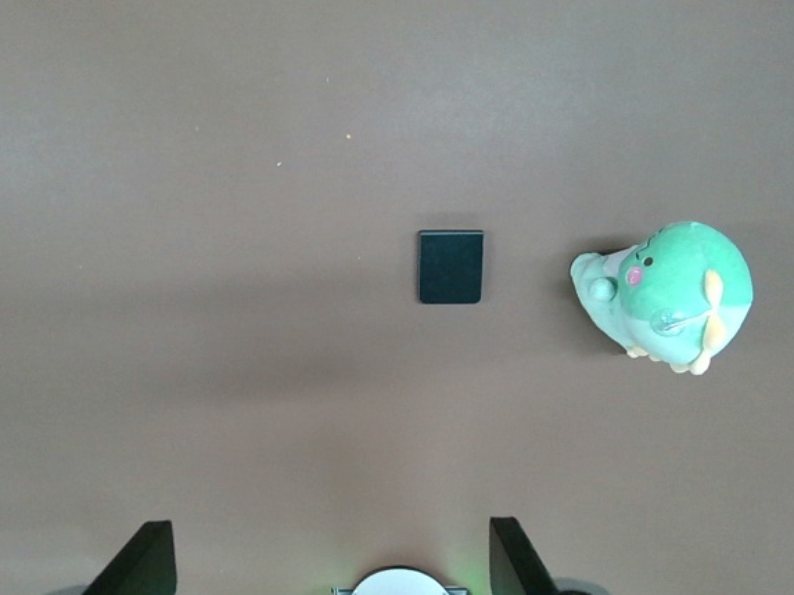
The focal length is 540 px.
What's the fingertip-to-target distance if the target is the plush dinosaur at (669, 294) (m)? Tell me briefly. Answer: 0.394m away.
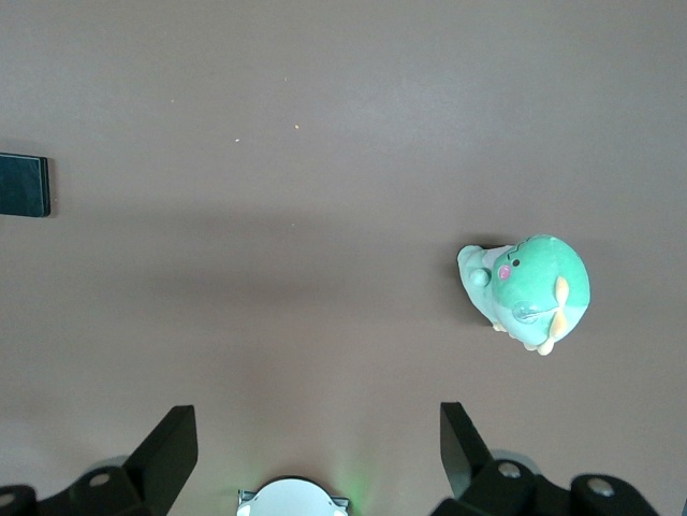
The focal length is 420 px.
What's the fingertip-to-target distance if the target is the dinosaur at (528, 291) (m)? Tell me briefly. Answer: 0.344m away.
